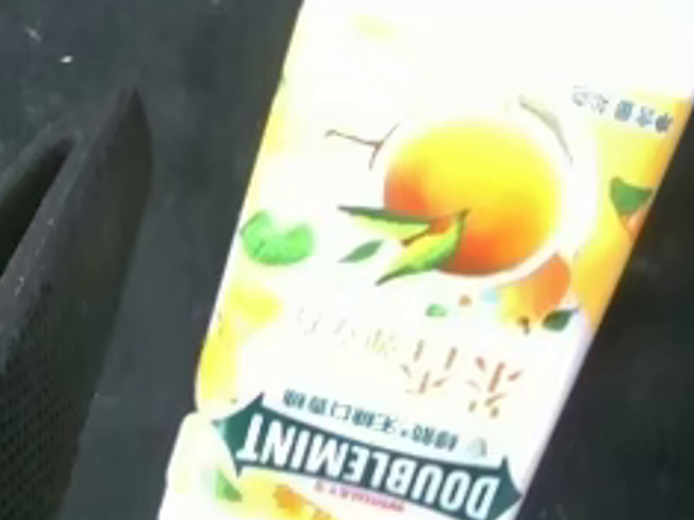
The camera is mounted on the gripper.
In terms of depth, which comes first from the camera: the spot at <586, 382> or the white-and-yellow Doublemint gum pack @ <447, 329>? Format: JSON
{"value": "white-and-yellow Doublemint gum pack @ <447, 329>"}
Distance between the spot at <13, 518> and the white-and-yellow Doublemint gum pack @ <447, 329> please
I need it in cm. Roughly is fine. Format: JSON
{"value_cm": 5}
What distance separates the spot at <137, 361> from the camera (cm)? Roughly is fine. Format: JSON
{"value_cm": 16}
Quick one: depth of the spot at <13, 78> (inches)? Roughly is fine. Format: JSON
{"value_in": 5}
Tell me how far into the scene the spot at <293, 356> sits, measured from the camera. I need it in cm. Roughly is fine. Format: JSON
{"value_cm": 11}
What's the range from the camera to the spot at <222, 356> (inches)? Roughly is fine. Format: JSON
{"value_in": 4}
